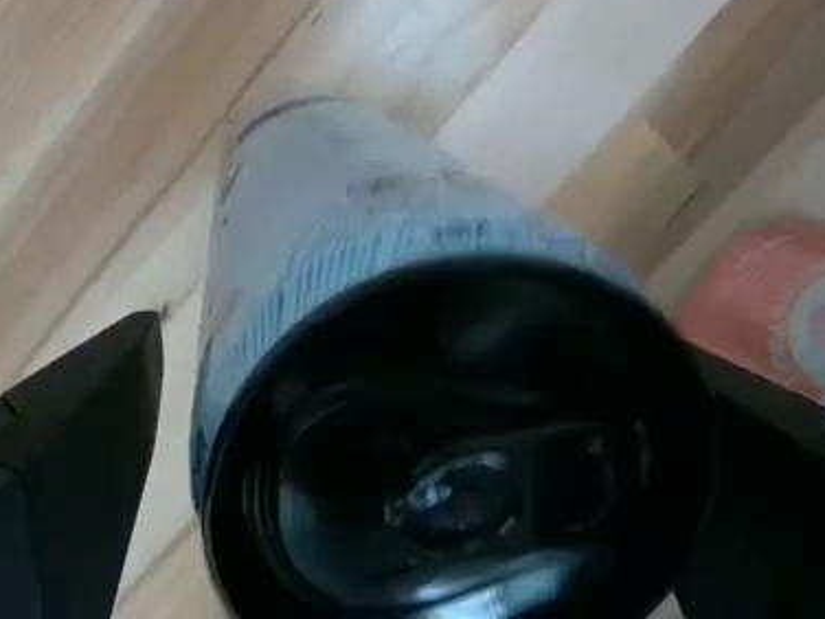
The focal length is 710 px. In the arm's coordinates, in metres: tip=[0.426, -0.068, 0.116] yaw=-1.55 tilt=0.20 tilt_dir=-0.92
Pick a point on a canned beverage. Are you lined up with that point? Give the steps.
Canned beverage: pixel (450, 442)
Going straight down, the gripper lands at: (389, 349)
Error right in the image ≈ -0.002 m
Error up in the image ≈ 0.004 m
Image right, in the arm's axes = (cos(yaw), sin(yaw)) = (cos(-1.55), sin(-1.55)) = (0.021, -1.000)
Image up, in the arm's axes = (-sin(yaw), cos(yaw)) = (1.000, 0.021)
Move = error right * image right + error up * image up = -0.002 * (0.021, -1.000) + 0.004 * (1.000, 0.021) = (0.004, 0.002) m
Goal = tip + move = (0.426, -0.068) + (0.004, 0.002) = (0.430, -0.066) m
Distance to move = sqrt(0.004^2 + 0.002^2) = 0.004 m
Lined up (within 0.02 m)? 0.004 < 0.02, so yes
